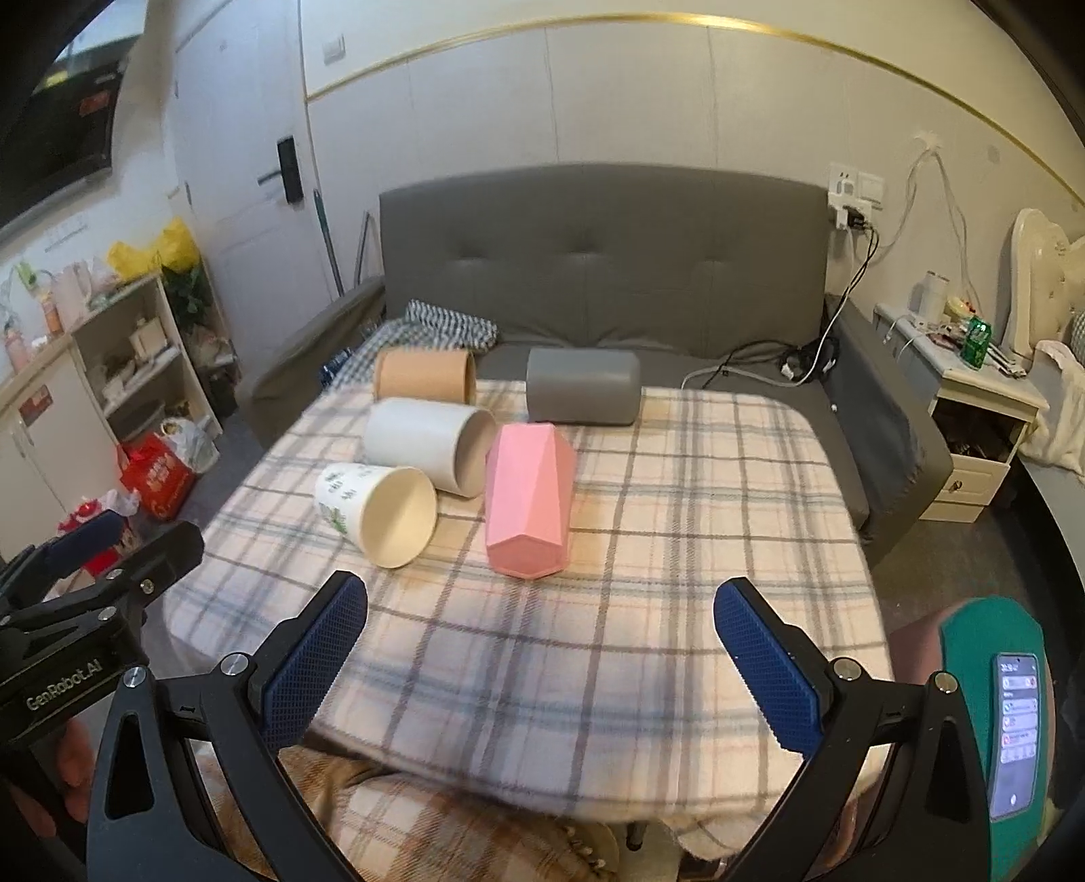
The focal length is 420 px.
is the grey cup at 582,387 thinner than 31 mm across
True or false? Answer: False
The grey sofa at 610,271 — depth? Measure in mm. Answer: 895 mm
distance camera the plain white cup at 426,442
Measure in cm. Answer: 30 cm
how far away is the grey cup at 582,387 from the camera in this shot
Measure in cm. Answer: 36 cm
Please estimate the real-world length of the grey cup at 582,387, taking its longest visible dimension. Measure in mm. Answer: 103 mm
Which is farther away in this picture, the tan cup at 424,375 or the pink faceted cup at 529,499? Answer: The tan cup
